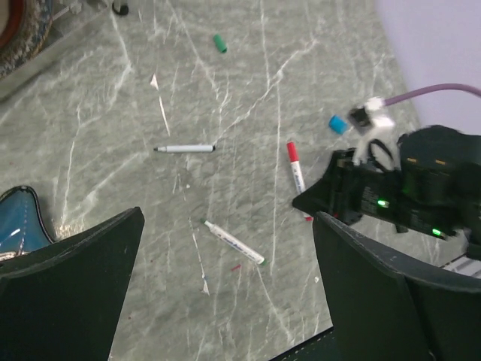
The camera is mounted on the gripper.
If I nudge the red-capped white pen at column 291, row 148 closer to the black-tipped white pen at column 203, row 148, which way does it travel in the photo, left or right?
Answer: Left
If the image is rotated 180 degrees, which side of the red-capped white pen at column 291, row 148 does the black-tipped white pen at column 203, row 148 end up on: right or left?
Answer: Right
